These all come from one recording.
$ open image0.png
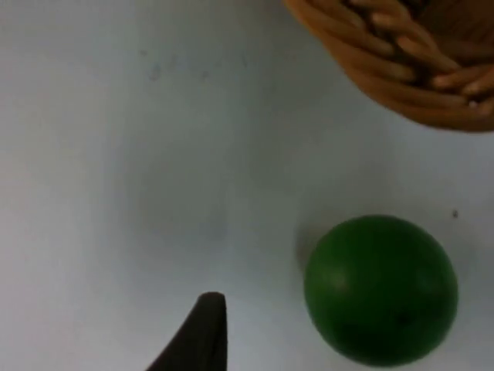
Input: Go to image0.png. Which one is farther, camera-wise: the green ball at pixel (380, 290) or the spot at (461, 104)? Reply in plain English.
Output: Between the green ball at pixel (380, 290) and the spot at (461, 104), the one lying at greater depth is the green ball at pixel (380, 290).
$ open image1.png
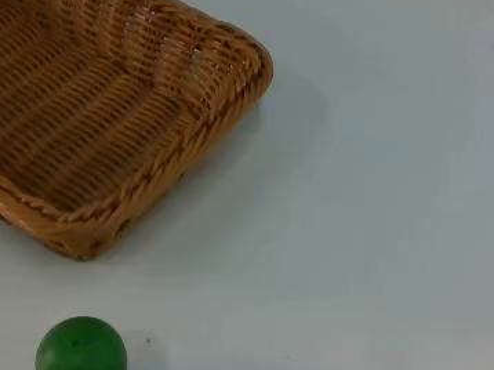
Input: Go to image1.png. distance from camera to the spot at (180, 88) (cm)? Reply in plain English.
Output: Along the camera's viewing axis, the spot at (180, 88) is 53.5 centimetres out.
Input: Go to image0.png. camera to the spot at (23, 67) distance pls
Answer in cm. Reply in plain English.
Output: The spot at (23, 67) lies at roughly 15.2 centimetres from the camera.
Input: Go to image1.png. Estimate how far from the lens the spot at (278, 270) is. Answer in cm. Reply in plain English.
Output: Seen from the camera, the spot at (278, 270) lies at a depth of 46.8 centimetres.
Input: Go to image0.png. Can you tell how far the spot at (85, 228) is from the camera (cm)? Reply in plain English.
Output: The distance between the lens and the spot at (85, 228) is 15.8 centimetres.
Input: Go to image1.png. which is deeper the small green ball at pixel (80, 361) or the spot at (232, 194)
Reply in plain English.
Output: When the small green ball at pixel (80, 361) and the spot at (232, 194) are compared by camera distance, the farther is the spot at (232, 194).
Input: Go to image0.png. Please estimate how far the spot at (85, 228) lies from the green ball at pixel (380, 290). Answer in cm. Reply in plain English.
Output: The vector from the spot at (85, 228) to the green ball at pixel (380, 290) has a length of 9.6 centimetres.
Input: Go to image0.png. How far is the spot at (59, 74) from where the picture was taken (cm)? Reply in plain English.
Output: Relative to the camera, the spot at (59, 74) sits at a depth of 15.3 centimetres.
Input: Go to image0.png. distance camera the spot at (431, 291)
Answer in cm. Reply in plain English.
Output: The distance between the lens and the spot at (431, 291) is 12.5 centimetres.
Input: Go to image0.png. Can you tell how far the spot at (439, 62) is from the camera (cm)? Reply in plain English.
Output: The camera sees the spot at (439, 62) at a depth of 9.1 centimetres.
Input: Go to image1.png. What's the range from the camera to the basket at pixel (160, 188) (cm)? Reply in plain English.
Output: From where the picture was taken, the basket at pixel (160, 188) is about 42.7 centimetres away.
